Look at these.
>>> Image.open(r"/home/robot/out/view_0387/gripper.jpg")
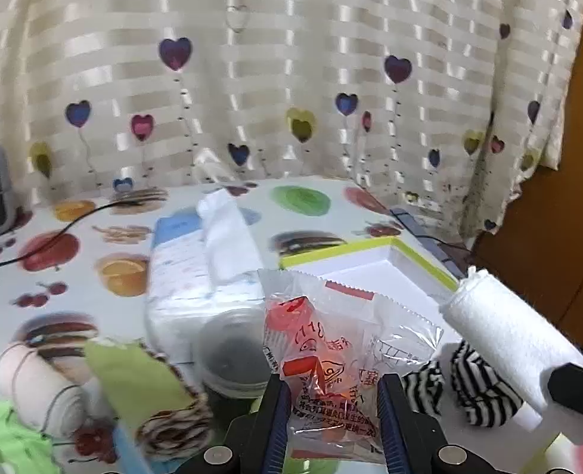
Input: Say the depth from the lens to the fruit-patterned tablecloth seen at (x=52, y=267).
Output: 369 mm.
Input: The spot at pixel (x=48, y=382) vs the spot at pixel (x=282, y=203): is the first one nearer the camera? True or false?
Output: True.
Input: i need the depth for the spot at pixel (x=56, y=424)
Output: 183 mm.
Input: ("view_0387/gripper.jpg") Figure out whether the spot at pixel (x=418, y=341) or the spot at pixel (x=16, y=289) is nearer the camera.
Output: The spot at pixel (x=418, y=341).
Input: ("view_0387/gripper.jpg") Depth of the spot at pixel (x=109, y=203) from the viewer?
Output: 514 mm.
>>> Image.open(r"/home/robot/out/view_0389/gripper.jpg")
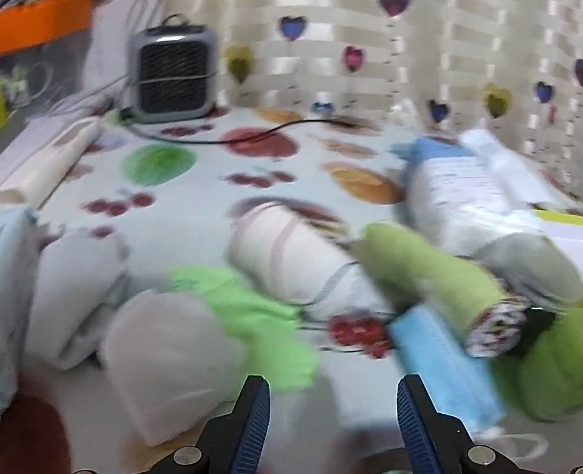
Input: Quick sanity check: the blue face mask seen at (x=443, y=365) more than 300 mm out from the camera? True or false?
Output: False.
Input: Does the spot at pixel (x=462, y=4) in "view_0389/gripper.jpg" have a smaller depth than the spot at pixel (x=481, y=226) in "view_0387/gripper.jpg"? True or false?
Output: True.
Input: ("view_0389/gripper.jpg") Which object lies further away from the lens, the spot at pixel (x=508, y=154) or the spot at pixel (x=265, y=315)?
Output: The spot at pixel (x=508, y=154).
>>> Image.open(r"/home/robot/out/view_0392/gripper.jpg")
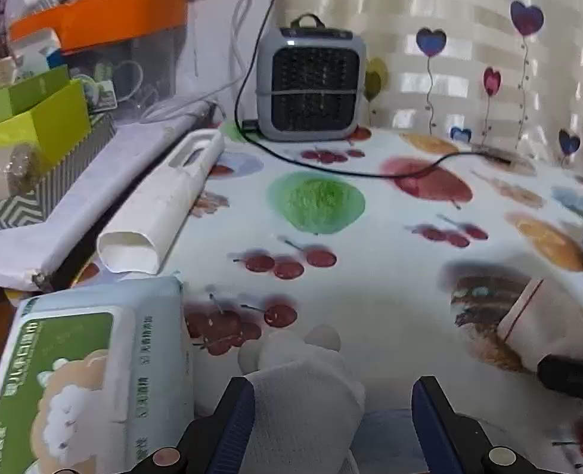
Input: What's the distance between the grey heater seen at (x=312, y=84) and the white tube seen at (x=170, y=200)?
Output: 210 mm.
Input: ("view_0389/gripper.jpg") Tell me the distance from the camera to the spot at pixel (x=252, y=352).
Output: 194 mm.
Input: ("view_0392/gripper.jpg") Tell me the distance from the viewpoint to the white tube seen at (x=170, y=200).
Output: 259 mm.
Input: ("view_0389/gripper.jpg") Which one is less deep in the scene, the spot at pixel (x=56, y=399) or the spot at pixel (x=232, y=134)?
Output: The spot at pixel (x=56, y=399).
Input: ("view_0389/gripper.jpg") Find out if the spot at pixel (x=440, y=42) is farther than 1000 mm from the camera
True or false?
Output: False.
